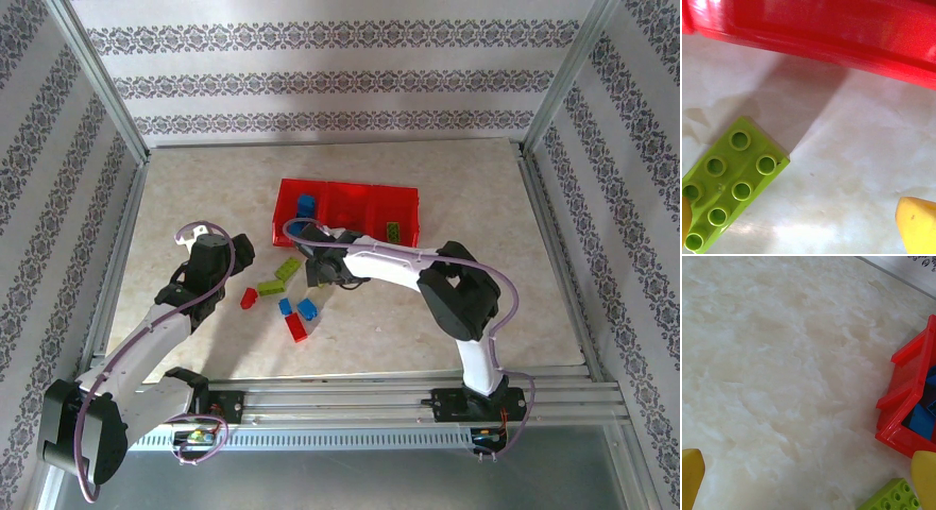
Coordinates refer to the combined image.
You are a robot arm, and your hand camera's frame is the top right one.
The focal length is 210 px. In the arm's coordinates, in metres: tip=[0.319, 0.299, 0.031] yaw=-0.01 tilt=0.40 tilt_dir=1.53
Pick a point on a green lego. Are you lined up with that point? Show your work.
Green lego: pixel (729, 180)
Spot straight below the gripper: (793, 189)
Offset right in the image: about -0.031 m
Offset up in the image: about 0.010 m
Image right, in the arm's axes = (cos(yaw), sin(yaw)) = (cos(-0.01), sin(-0.01)) = (1.000, -0.010)
Image up, in the arm's axes = (-sin(yaw), cos(yaw)) = (0.010, 1.000)
Move = offset right * image right + offset up * image up = -0.031 * (1.000, -0.010) + 0.010 * (0.010, 1.000) = (-0.031, 0.010) m
New position = tip + move = (0.319, 0.299) + (-0.031, 0.010) = (0.288, 0.309) m
Distance to move = sqrt((-0.031)^2 + 0.010^2) = 0.033 m
Lined up (within 0.02 m)? 0.033 >= 0.02, so no
